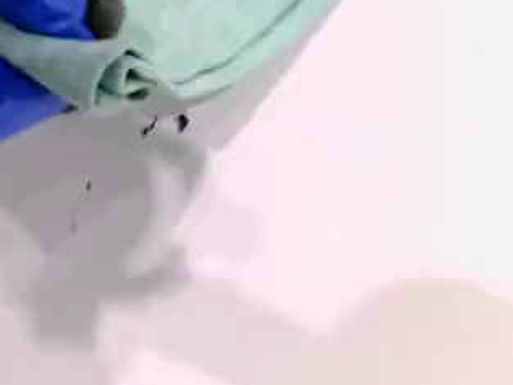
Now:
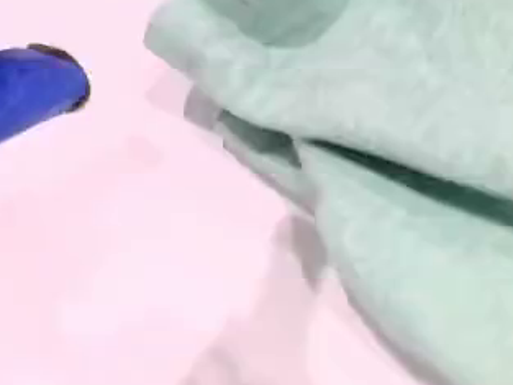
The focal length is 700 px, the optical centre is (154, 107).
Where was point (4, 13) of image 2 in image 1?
out of view
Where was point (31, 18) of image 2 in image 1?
out of view
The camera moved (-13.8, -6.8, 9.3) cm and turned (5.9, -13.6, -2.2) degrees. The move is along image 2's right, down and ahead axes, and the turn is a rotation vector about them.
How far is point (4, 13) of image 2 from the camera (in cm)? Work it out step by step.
Match in image 1: out of view, so can't triangulate
Depth by eye: about 29.2 cm
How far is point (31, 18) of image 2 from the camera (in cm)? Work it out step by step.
Match in image 1: out of view, so can't triangulate
Depth by eye: about 27.9 cm
